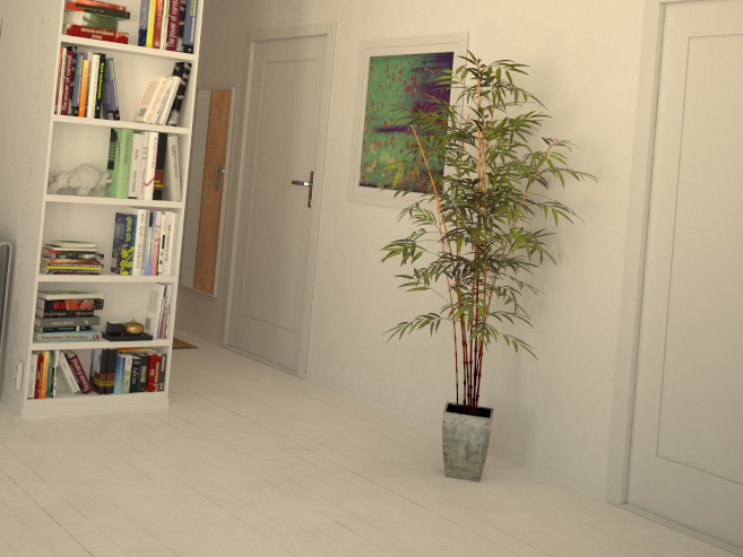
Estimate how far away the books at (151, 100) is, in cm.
480.1
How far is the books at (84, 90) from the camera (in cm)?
460.6
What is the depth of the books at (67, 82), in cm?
456.9
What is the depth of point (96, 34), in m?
4.61
